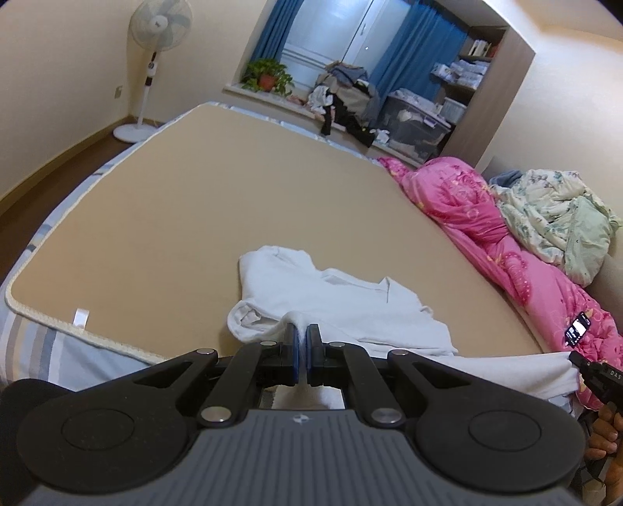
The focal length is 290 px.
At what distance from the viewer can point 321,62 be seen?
7.248ft

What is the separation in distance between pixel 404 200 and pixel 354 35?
6.366 ft

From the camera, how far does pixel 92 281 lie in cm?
35.4

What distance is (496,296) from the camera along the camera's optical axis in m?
0.98

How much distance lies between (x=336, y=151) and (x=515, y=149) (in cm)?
164.3

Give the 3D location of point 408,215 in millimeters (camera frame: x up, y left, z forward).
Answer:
(189, -445, 1178)

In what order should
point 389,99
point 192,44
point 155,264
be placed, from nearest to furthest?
point 155,264, point 192,44, point 389,99

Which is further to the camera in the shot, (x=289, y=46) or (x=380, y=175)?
(x=289, y=46)

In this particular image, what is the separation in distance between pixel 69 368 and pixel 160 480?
34.7cm

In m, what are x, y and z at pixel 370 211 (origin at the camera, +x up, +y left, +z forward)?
(0.176, -0.240, 1.018)

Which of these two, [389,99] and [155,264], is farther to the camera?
[389,99]

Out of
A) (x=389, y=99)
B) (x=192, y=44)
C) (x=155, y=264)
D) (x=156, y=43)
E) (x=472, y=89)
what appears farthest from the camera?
(x=389, y=99)

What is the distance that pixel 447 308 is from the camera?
28.54 inches

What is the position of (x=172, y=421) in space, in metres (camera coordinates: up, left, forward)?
(-0.037, 0.030, 0.054)

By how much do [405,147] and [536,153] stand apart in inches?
45.09

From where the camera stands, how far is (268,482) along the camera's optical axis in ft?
0.14

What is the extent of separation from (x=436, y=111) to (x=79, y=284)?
8.718 feet

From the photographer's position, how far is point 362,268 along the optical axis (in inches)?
27.49

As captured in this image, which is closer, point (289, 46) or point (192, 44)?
point (192, 44)

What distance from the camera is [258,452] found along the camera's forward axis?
4.9cm

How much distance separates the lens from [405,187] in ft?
4.82

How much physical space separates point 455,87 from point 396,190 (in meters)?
1.72

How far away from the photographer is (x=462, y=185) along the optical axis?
131.0cm
